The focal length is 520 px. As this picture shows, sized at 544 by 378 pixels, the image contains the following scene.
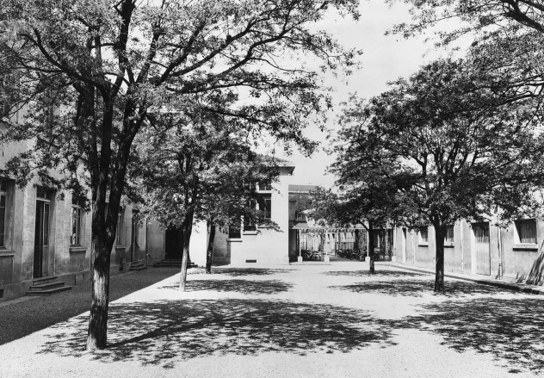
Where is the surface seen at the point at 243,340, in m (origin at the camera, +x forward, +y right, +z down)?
(8.02, -0.44, 2.33)

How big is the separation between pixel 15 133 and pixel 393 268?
27.4m

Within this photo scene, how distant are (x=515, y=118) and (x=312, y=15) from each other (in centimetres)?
556

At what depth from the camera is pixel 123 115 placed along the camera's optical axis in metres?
8.28

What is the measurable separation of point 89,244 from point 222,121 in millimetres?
13407

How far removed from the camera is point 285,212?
35968 mm

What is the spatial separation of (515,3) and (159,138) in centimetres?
627

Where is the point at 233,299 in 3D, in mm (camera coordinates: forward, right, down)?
(13987, -1030, 2961)

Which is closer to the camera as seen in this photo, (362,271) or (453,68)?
(453,68)

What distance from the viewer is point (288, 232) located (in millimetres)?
36230

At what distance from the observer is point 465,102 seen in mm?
8632

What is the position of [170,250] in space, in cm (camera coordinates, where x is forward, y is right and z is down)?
(3423, -667, 409)

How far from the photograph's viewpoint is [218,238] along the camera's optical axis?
116ft

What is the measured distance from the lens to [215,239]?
1395 inches

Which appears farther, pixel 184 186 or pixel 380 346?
pixel 184 186

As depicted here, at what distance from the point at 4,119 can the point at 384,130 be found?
9.21 m

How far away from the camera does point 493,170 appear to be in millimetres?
11368

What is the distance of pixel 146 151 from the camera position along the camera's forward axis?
12735 millimetres

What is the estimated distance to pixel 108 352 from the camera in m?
6.99

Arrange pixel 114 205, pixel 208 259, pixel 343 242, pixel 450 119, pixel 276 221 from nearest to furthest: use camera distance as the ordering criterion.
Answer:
pixel 114 205, pixel 450 119, pixel 208 259, pixel 276 221, pixel 343 242

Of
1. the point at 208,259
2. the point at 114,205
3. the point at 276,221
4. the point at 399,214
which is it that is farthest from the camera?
the point at 276,221

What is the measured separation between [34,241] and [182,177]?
470cm

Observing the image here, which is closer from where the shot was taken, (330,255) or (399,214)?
(399,214)
